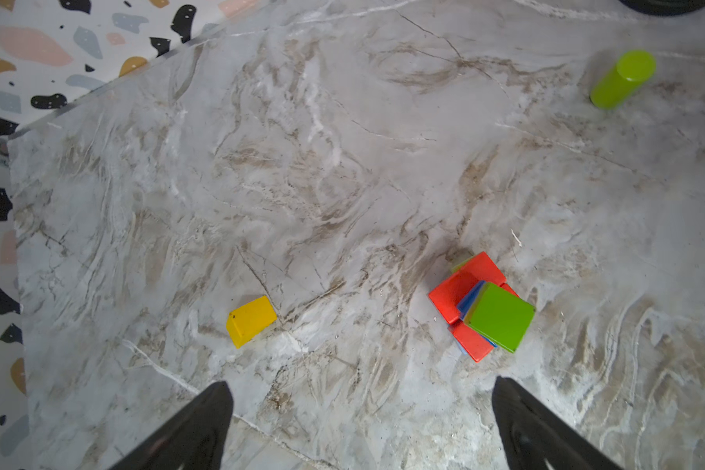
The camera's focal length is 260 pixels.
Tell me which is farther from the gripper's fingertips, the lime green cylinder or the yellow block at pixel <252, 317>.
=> the lime green cylinder
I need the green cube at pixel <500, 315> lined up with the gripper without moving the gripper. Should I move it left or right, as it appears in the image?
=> left
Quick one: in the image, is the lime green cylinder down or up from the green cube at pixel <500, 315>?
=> up
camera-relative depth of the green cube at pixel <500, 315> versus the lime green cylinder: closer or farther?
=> closer
